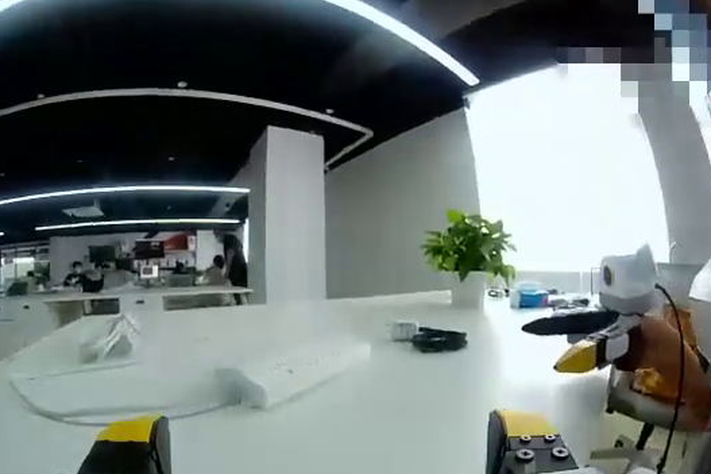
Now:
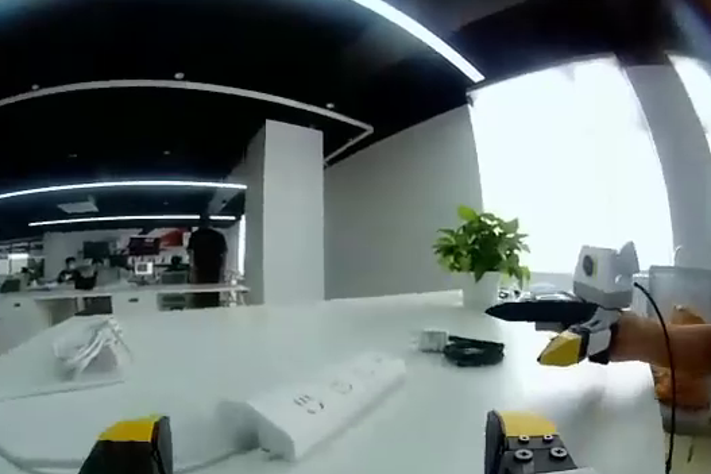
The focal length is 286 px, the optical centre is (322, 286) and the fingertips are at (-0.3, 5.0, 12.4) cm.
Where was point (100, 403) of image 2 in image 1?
[120, 378]
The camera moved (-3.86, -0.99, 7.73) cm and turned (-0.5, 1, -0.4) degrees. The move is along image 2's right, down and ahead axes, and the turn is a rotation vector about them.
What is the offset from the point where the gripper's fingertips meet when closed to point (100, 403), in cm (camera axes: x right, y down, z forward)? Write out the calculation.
In image 1: (120, 378)
Lens distortion: too large to triangulate
Depth ≈ 22.1 cm
Right of the camera ≈ -24.1 cm
Down from the camera ≈ 12.7 cm
From the fingertips = (right, down, depth) − fingertips = (-24.1, 12.7, 22.1) − (-0.3, 5.0, 12.4) = (-23.8, 7.7, 9.7) cm
Between the fingers? no
